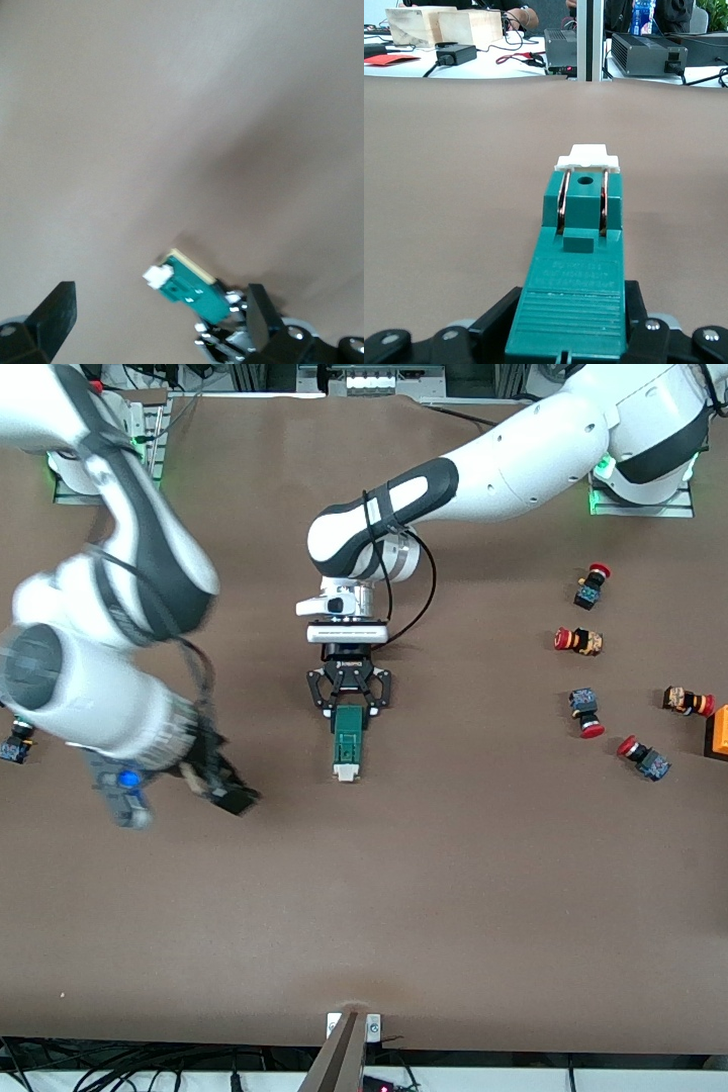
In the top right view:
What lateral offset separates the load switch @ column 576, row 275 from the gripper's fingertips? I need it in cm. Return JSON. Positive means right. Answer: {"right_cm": 0.3}
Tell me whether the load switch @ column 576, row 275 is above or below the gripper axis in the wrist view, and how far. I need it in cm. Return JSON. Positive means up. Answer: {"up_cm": 2.3}
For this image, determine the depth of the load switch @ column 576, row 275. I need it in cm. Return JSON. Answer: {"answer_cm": 13.7}
